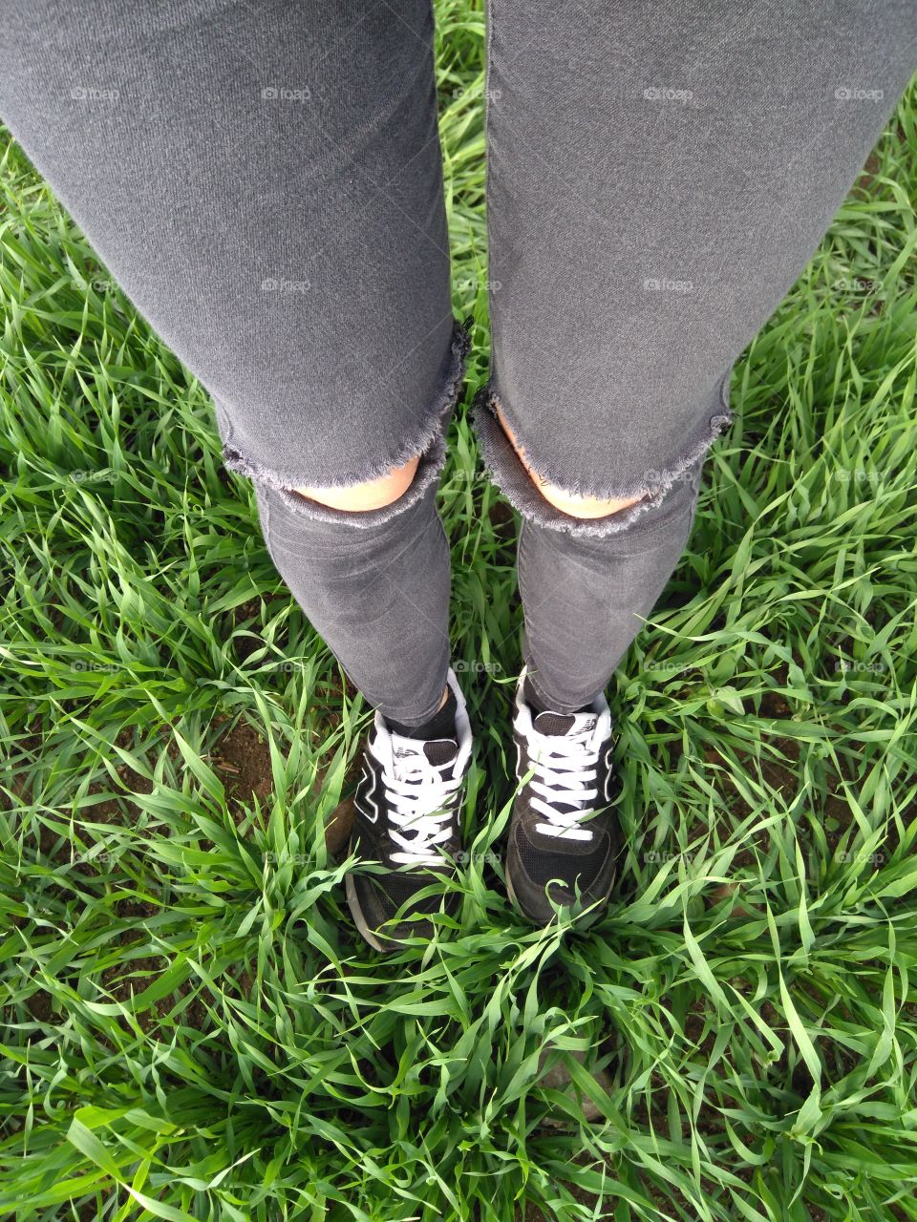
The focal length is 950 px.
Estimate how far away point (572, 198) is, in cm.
46.5
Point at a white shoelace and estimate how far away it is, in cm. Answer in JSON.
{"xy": [565, 782], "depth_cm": 83.1}
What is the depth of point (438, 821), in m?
0.824
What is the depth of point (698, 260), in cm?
46.4
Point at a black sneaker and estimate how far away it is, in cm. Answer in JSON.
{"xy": [407, 829], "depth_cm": 82.3}
